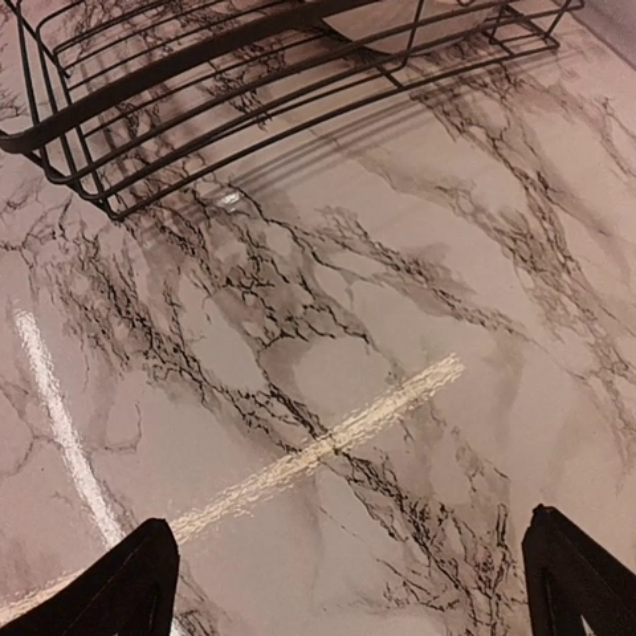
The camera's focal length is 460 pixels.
Could you work out how far sideways the hand must move to line up with the dish rack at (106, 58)?
[A] left 20 cm [B] right 20 cm
Answer:
[A]
Forward gap along the approach axis between gripper tips and the dish rack?
[A] 30 cm [B] 49 cm
Answer:
[A]
Please report the up or down distance, in the wrist camera image, between the gripper's pointing line and the dish rack.
[A] down 14 cm [B] up 14 cm
Answer:
[B]
